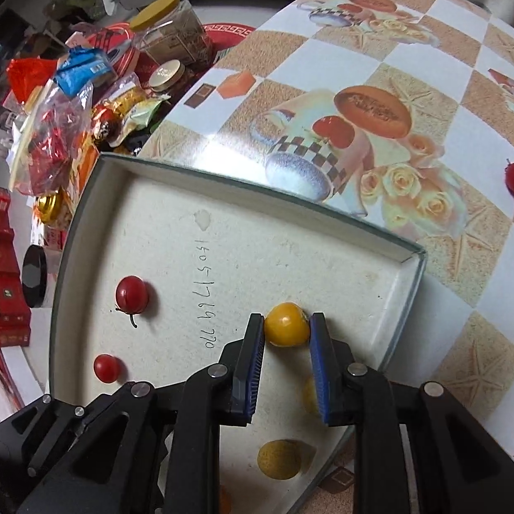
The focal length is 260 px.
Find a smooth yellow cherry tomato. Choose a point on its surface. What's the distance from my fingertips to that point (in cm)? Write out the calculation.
Where the fingertips would meet: pixel (287, 327), depth ≈ 12.9 cm
Smooth yellow cherry tomato: pixel (286, 323), depth ≈ 11.2 cm
Forward = object depth - fingertip depth = 11.2 - 12.9 = -1.7 cm
Right of the fingertips ≈ -0.1 cm
Down from the fingertips ≈ -0.7 cm
Straight-line distance = √(forward² + right² + down²) = √((-1.7)² + (-0.1)² + (-0.7)²) = 1.8 cm
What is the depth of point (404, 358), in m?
0.122
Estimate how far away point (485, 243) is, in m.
0.118
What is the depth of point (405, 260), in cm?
11.4
